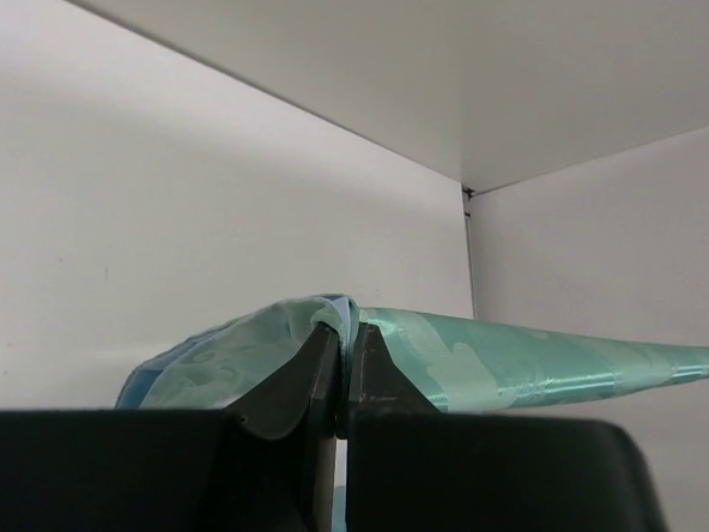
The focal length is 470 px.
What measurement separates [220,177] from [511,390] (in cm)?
54.6

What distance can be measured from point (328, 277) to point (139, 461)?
714 millimetres

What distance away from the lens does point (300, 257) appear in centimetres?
71.3

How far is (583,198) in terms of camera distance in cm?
95.9

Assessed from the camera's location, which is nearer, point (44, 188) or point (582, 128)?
point (44, 188)

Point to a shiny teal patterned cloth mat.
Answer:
(509, 362)

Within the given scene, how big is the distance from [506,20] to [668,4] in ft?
0.607

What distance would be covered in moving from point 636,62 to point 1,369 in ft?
2.763

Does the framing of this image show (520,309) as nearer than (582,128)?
No

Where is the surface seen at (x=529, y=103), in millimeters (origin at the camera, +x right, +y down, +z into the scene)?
(282, -260, 752)

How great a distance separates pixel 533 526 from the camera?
0.028 metres

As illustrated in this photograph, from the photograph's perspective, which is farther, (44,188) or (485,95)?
(485,95)

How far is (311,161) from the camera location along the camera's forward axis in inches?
30.48

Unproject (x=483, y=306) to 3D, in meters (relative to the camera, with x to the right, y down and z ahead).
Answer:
(0.299, 0.094, 1.085)

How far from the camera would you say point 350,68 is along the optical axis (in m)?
0.675

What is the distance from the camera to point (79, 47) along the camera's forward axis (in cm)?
55.4

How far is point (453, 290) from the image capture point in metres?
0.979

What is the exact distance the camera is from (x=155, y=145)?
592 millimetres
